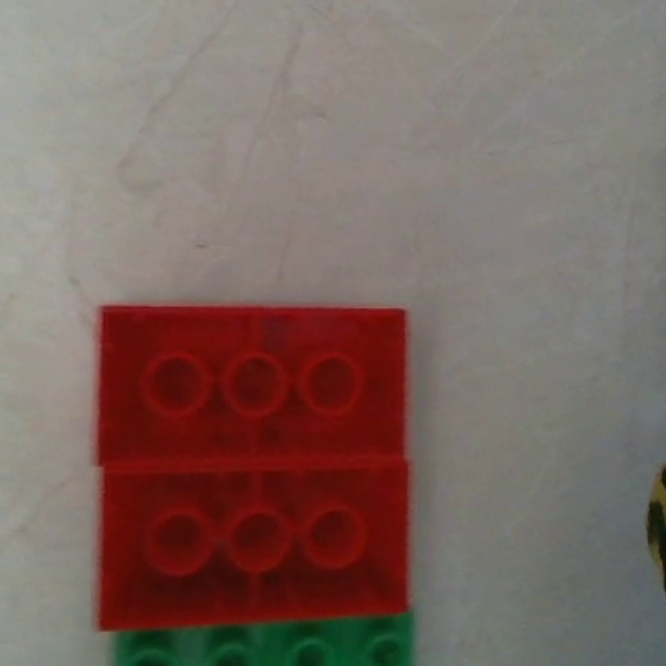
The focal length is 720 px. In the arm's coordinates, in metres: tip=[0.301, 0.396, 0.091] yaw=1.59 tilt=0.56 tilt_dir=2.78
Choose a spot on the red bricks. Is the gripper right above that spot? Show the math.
Red bricks: pixel (251, 460)
Going straight down, the gripper lands at: (237, 421)
Gap right in the picture ≈ 0.002 m
Gap up in the picture ≈ -0.007 m
Picture right, in the arm's axes = (cos(yaw), sin(yaw)) = (cos(1.59), sin(1.59)) = (-0.019, 1.000)
Picture up, in the arm's axes = (-sin(yaw), cos(yaw)) = (-1.000, -0.019)
Move = gap right · picture right + gap up · picture up = 0.002 · (-0.019, 1.000) + (-0.007) · (-1.000, -0.019) = (0.007, 0.002) m
Goal = tip + move = (0.301, 0.396) + (0.007, 0.002) = (0.308, 0.398) m
Distance to move = √(0.007² + 0.002²) = 0.007 m
Lined up (within 0.02 m)? 0.007 < 0.02, so yes
